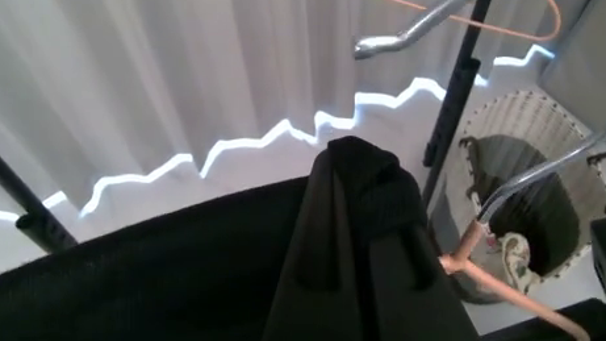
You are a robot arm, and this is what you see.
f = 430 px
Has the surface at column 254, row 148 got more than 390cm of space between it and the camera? No
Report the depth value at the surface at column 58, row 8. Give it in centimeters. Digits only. 102.1
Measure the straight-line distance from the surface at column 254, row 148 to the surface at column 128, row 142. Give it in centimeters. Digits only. 43.0
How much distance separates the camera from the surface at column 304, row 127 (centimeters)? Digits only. 162.0
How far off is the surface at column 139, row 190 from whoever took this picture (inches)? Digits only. 58.2
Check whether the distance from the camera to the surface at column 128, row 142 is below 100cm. No
